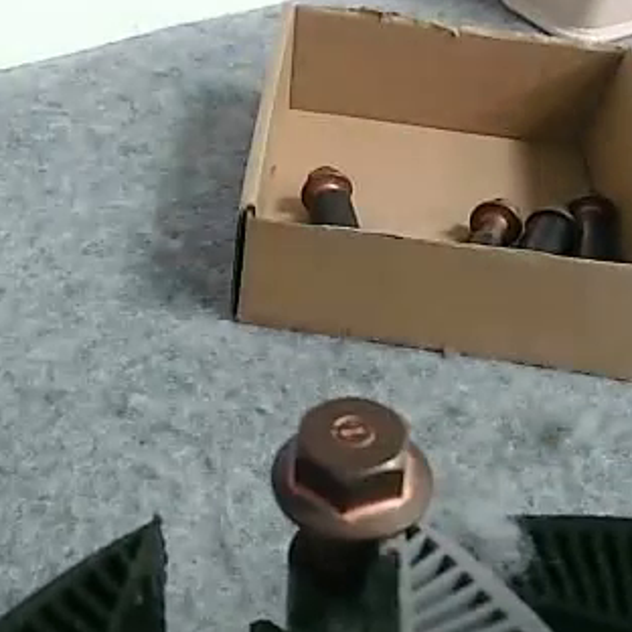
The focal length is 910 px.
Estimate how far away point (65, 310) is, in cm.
35.4
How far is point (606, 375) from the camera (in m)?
0.347
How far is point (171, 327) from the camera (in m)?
0.351
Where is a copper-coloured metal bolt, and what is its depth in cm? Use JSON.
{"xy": [349, 477], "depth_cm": 11.9}
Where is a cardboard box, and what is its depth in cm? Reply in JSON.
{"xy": [440, 118], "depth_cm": 46.7}
